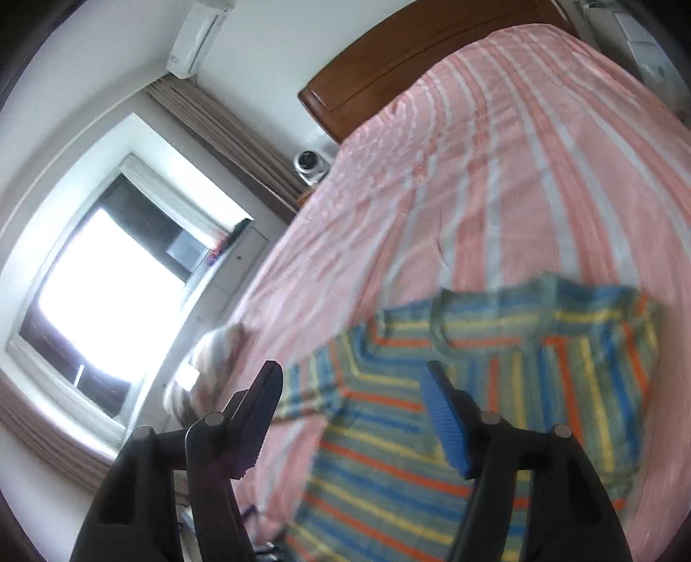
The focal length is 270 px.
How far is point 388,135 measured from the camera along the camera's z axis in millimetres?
1100

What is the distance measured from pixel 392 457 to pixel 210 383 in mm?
595

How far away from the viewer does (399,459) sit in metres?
0.237

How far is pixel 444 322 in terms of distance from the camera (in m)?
0.319

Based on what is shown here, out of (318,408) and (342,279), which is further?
(342,279)

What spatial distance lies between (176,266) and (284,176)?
5.090ft

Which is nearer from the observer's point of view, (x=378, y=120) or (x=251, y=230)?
(x=378, y=120)

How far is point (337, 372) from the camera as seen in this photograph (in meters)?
0.389

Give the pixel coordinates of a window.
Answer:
(108,311)

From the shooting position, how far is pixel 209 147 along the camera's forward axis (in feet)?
6.023

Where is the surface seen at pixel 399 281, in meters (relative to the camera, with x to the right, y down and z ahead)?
(0.082, -0.025, 0.428)

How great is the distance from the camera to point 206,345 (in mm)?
715

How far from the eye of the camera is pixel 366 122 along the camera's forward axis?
136.6cm

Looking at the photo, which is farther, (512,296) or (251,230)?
(251,230)

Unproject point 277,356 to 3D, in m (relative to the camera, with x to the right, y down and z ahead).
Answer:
(-0.154, 0.128, 0.547)

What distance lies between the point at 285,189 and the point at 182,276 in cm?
151.6

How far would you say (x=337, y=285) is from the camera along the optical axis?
0.552 metres

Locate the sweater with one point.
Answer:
(474, 388)

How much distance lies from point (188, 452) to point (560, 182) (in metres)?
0.499
